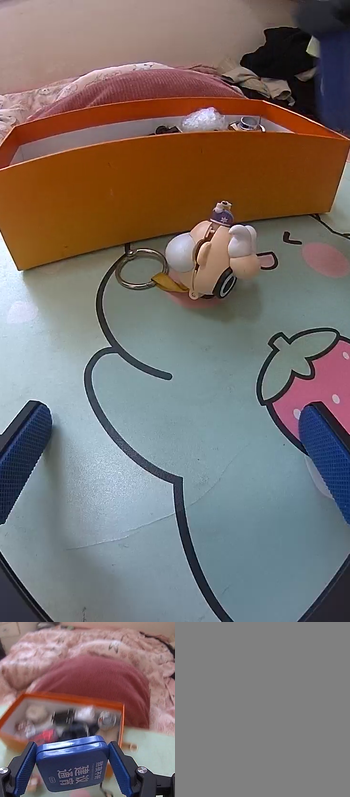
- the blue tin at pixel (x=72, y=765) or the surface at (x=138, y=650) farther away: The surface at (x=138, y=650).
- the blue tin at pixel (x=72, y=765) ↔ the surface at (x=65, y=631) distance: 96.6 cm.
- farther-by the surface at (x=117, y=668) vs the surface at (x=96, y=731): 7.5 cm.
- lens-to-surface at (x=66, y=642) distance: 79.4 cm.
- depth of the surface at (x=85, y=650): 53.4 cm.
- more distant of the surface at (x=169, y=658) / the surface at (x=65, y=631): The surface at (x=65, y=631).
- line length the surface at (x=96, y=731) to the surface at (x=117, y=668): 17.8 cm.
